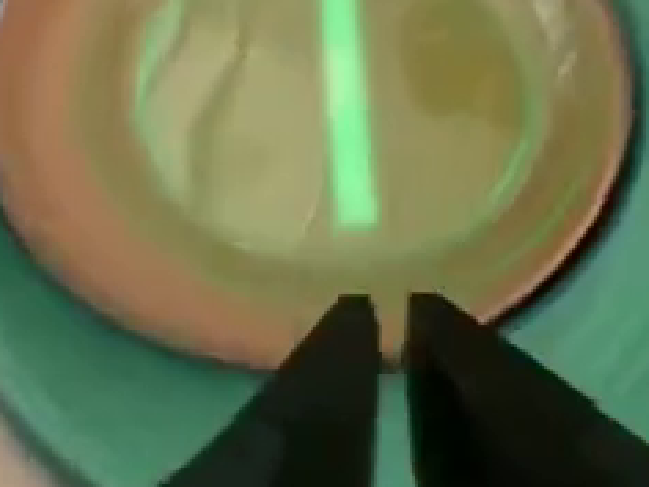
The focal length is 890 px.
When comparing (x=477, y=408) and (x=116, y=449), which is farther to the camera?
(x=116, y=449)

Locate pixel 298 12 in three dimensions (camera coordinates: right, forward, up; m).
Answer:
(-0.008, 0.279, 0.074)

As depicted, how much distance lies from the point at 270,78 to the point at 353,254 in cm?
6.4

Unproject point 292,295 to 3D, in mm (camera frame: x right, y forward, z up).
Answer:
(-8, 234, -13)

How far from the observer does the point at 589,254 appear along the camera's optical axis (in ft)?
0.800

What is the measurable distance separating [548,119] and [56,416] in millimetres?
159

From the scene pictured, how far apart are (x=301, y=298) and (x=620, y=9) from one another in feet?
0.454

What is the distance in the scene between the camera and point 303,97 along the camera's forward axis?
27.0 cm

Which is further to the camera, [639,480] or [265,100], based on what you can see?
[265,100]

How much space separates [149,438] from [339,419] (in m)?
0.154

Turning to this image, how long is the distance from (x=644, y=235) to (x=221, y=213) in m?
0.119

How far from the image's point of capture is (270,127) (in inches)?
10.48

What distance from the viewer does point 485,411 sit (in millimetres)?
75

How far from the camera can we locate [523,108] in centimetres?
26.6

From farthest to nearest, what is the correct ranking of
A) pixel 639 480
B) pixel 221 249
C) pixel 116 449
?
pixel 221 249 > pixel 116 449 > pixel 639 480

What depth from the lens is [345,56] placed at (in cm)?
27.5

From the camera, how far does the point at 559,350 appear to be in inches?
9.13

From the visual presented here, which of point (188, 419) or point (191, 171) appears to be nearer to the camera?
point (188, 419)

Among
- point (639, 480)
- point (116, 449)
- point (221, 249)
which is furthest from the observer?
point (221, 249)

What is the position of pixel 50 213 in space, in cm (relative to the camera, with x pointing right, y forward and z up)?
(-7.3, 23.5, 0.8)

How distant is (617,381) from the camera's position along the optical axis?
231 millimetres

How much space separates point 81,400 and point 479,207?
0.391 ft

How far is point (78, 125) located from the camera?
0.821 feet
